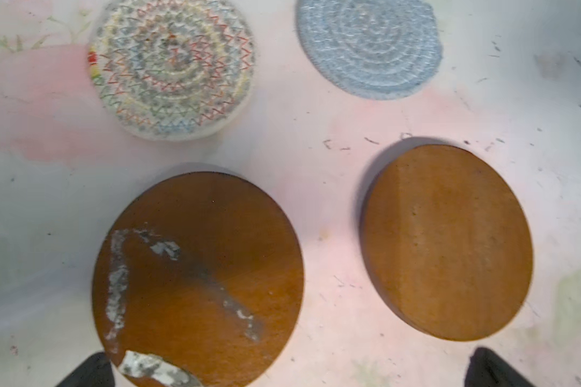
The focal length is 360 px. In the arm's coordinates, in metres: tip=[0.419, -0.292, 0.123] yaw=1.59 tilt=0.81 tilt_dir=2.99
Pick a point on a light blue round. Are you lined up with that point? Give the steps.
Light blue round: at (368, 28)
Spot straight below the gripper: (253, 326)
Gap right in the image ~ 0.080 m
Gap up in the image ~ 0.182 m
Image right, in the arm's axes = (cos(yaw), sin(yaw)) = (cos(1.59), sin(1.59)) = (-0.019, 1.000)
Image up, in the arm's axes = (-sin(yaw), cos(yaw)) = (-1.000, -0.019)
Move = gap right * image right + gap up * image up = 0.080 * (-0.019, 1.000) + 0.182 * (-1.000, -0.019) = (-0.184, 0.077) m
Target = tip + move = (0.419, -0.292) + (-0.184, 0.077) = (0.235, -0.215) m
Distance to move = sqrt((-0.184)**2 + 0.077**2) = 0.199 m
Lined up (within 0.02 m)? 0.199 >= 0.02, so no
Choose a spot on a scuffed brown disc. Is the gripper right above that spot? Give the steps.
Scuffed brown disc: at (203, 300)
Spot straight below the gripper: (253, 326)
Gap right in the image ~ -0.026 m
Gap up in the image ~ 0.011 m
Image right, in the arm's axes = (cos(yaw), sin(yaw)) = (cos(1.59), sin(1.59)) = (-0.019, 1.000)
Image up, in the arm's axes = (-sin(yaw), cos(yaw)) = (-1.000, -0.019)
Move = gap right * image right + gap up * image up = -0.026 * (-0.019, 1.000) + 0.011 * (-1.000, -0.019) = (-0.011, -0.026) m
Target = tip + move = (0.419, -0.292) + (-0.011, -0.026) = (0.408, -0.318) m
Distance to move = sqrt((-0.011)**2 + (-0.026)**2) = 0.028 m
Lined up (within 0.02 m)? 0.028 >= 0.02, so no
